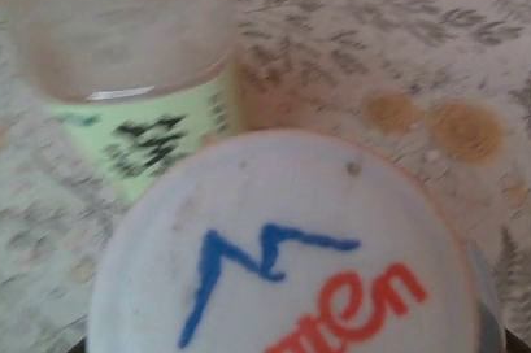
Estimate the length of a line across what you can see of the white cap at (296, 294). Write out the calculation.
Physical size ~ 4.9 cm
Endpoints: (94, 294), (475, 294)
Size in pixels = 475 - 94 = 381 px
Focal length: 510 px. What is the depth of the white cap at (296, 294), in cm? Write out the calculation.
Distance = focal length * physical size / size in pixels = 510 * 4.9 / 381 = 6.6 cm
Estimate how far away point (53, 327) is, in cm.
22.1
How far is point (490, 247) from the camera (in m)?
0.237
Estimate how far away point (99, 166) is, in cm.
17.5
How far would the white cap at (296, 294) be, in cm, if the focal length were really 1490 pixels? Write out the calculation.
Distance = focal length * physical size / size in pixels = 1490 * 4.9 / 381 = 19.2 cm
